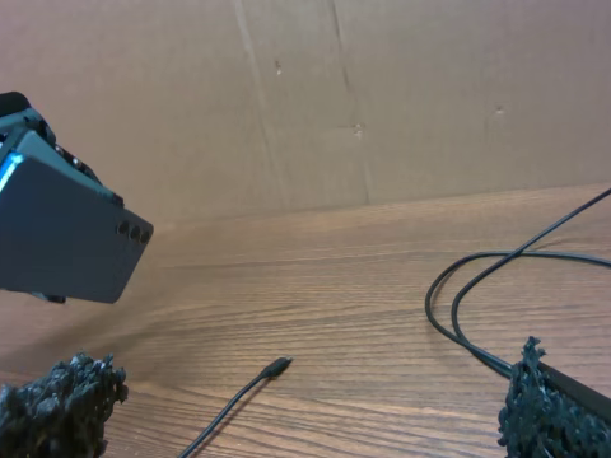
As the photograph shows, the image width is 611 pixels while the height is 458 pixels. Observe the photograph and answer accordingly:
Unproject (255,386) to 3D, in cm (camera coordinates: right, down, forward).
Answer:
(-4.4, 13.7, 36.0)

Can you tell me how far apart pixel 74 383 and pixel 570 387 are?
3.72 inches

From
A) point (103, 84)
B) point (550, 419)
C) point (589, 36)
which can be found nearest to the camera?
point (550, 419)

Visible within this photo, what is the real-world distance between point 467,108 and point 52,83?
27.87 inches

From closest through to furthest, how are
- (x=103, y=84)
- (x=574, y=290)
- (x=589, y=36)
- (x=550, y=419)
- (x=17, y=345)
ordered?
(x=550, y=419) → (x=574, y=290) → (x=589, y=36) → (x=17, y=345) → (x=103, y=84)

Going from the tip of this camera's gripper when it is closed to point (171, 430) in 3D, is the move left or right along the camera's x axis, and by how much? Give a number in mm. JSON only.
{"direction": "left", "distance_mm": 111}

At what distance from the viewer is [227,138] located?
0.681 metres

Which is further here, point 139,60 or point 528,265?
point 139,60

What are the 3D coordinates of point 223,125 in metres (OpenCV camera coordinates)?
(-0.133, -0.168, 0.672)

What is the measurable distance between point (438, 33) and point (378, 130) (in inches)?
5.72

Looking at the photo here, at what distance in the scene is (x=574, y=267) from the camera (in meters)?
0.393

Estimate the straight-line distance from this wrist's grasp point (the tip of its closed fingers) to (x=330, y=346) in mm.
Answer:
296

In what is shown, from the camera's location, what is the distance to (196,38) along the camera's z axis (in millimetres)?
621

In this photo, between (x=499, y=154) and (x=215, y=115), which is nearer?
(x=499, y=154)

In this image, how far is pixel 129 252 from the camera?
1.114 feet

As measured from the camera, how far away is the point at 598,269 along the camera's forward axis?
0.383 m

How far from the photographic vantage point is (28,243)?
0.812ft

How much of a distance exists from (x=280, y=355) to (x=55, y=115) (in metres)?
0.679

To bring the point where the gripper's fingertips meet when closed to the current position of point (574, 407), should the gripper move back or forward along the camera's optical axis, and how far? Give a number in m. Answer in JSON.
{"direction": "back", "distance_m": 0.023}

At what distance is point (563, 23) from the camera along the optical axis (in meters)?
0.468

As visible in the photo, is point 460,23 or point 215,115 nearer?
point 460,23

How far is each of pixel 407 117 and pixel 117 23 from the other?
477 millimetres

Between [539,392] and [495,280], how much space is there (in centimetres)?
35.3

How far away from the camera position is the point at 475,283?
41.0 cm

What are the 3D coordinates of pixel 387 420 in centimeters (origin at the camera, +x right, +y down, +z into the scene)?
(5.9, 13.8, 29.6)

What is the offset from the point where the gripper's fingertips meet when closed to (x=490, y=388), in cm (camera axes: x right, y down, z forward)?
(13.3, 8.2, 20.2)

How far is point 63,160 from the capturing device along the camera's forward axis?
30.0 cm
